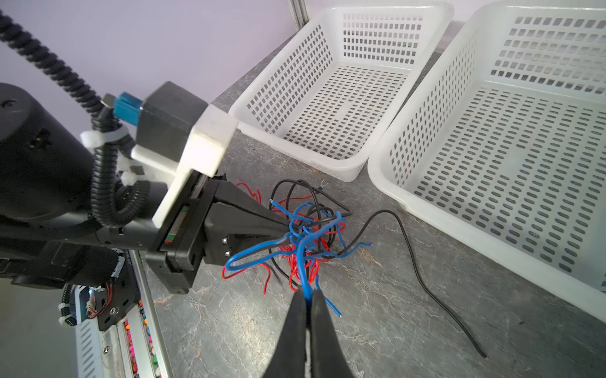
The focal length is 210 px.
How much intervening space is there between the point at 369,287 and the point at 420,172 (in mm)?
174

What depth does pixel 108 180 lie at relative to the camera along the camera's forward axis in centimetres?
12.2

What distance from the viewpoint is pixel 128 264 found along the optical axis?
394 mm

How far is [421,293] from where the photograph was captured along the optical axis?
25.6 cm

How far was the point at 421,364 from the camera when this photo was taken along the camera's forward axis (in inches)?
8.94

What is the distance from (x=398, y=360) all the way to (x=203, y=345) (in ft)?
0.840

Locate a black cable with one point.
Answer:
(421,283)

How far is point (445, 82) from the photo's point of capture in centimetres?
29.8

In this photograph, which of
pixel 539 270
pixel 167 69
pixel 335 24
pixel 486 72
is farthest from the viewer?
pixel 167 69

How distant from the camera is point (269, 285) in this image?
1.025ft

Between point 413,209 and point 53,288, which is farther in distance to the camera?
point 53,288

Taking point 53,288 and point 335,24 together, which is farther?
point 335,24

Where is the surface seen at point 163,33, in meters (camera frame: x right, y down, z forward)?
(-0.346, -0.337, 0.515)

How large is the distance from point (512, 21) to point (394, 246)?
13.91 inches

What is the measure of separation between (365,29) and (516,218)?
40.9cm

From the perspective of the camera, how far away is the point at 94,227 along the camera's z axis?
0.161 meters

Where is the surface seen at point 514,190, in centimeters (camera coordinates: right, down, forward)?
(27.1, 1.1, 27.5)

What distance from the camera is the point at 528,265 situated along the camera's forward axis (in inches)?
6.30
